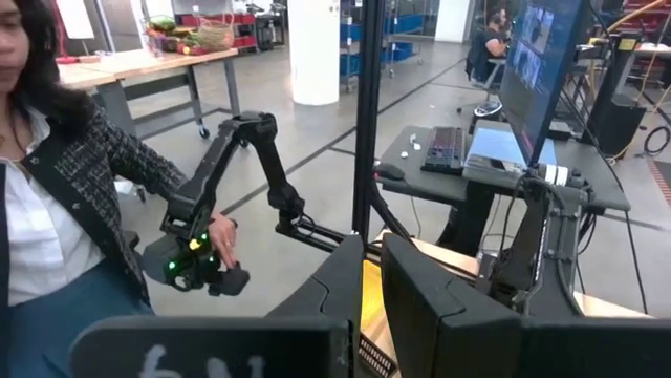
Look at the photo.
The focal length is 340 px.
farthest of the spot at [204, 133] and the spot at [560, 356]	the spot at [204, 133]
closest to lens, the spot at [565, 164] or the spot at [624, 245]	the spot at [565, 164]
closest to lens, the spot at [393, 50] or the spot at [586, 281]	the spot at [586, 281]
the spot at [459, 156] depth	1.34 m
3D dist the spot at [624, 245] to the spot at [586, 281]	0.63 m
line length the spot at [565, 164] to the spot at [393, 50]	5.88 m
